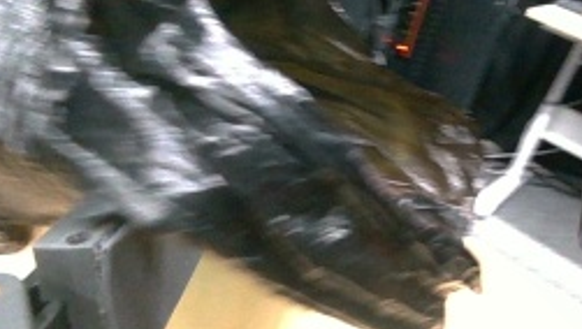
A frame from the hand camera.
sensor-to-spot at (515,72) distance: 1.99 m
the spot at (439,49) distance from the spot at (525,311): 1.72 m
the spot at (427,79) depth from viewpoint: 2.10 m
